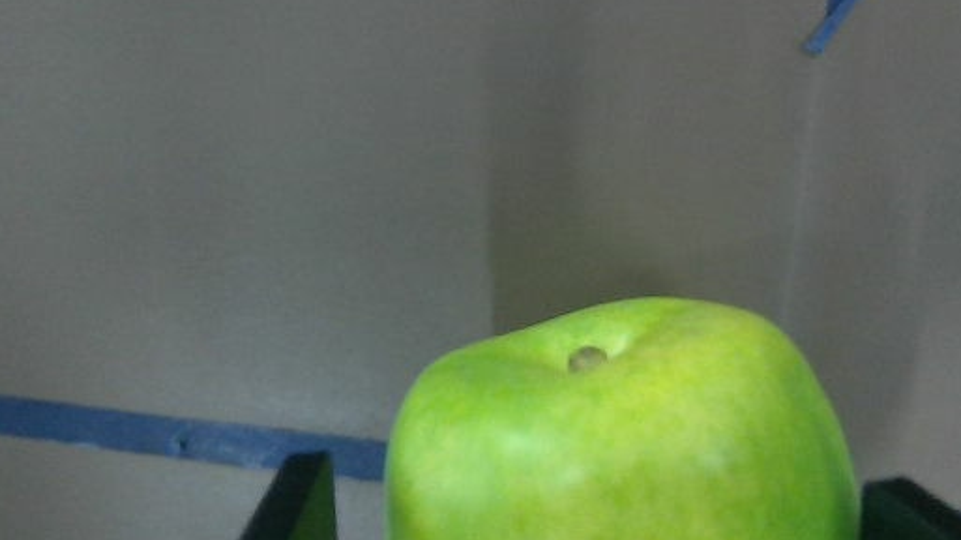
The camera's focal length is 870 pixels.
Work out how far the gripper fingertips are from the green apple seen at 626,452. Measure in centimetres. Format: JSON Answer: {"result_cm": 3}
